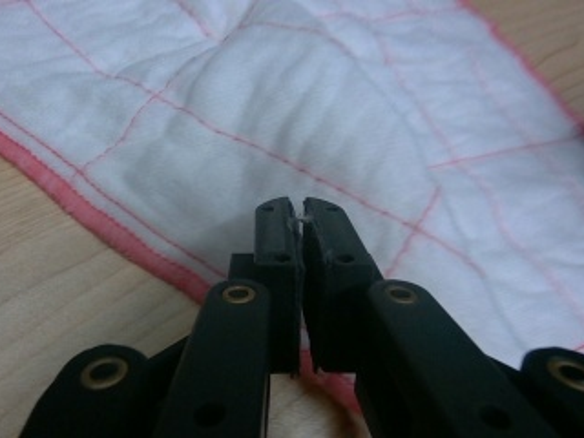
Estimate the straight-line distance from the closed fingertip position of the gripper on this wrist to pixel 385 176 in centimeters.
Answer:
6.1

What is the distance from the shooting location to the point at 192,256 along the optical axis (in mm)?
119

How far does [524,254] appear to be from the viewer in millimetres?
157

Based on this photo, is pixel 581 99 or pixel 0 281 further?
pixel 581 99

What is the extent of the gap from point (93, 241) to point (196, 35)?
0.102 meters

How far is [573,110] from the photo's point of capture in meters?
0.215

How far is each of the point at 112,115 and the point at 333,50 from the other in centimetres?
10.5

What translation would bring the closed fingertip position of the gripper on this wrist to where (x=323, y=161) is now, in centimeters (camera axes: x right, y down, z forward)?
(1.2, -2.9, 3.7)

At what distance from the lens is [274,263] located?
0.078m

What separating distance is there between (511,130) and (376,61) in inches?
2.76

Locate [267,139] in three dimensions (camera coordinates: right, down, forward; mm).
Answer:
(-10, -30, 149)

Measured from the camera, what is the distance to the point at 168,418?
0.152ft

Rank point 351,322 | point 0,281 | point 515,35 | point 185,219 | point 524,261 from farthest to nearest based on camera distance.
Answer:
point 515,35, point 524,261, point 185,219, point 0,281, point 351,322

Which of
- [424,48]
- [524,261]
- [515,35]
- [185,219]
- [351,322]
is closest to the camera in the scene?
[351,322]

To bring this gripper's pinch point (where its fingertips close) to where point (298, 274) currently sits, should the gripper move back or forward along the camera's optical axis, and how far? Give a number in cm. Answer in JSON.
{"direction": "back", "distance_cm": 3.5}

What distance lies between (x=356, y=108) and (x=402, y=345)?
12.9cm

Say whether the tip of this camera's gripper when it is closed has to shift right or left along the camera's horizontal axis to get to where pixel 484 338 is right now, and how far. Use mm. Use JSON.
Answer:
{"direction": "right", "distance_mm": 61}

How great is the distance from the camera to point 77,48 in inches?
5.73

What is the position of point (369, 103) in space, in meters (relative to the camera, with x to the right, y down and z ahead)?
(0.033, -0.050, 0.174)

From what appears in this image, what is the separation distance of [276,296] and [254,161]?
0.075 meters

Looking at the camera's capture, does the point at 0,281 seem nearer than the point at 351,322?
No

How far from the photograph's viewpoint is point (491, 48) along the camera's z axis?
0.222m

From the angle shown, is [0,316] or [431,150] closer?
[0,316]

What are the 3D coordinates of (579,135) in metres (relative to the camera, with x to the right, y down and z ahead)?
(0.140, -0.041, 0.204)

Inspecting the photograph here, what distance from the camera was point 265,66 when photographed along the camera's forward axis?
0.168 metres

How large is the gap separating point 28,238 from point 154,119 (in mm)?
58

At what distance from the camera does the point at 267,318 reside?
65 mm
